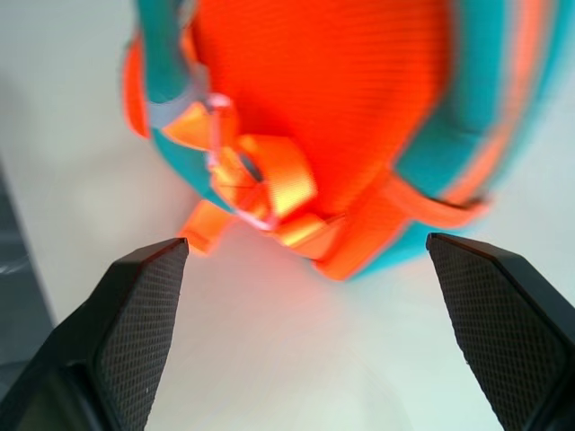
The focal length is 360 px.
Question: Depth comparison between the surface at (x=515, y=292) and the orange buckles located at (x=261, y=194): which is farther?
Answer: the orange buckles located at (x=261, y=194)

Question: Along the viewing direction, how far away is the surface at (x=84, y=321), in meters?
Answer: ~0.061 m

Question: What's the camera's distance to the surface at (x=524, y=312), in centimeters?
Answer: ~6.4 cm

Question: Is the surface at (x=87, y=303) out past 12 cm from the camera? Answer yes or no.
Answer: no

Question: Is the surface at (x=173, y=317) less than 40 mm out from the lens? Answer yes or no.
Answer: no

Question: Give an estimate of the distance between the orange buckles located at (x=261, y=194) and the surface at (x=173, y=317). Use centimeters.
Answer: ~6.5 cm

